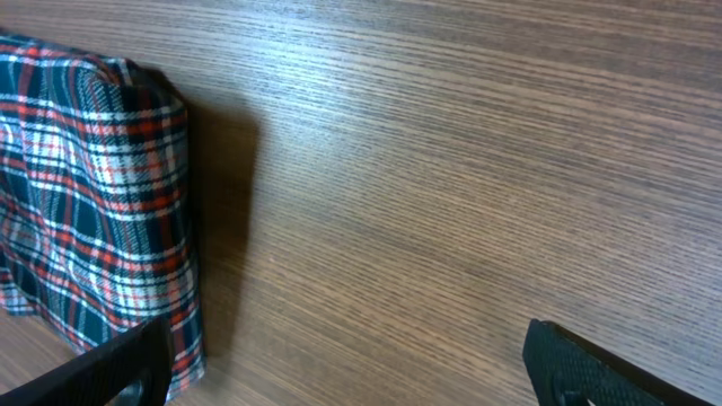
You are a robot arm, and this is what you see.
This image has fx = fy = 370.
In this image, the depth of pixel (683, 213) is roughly 14 cm.
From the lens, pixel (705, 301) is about 14 cm away.
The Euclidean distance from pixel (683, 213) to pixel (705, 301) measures 4 cm.
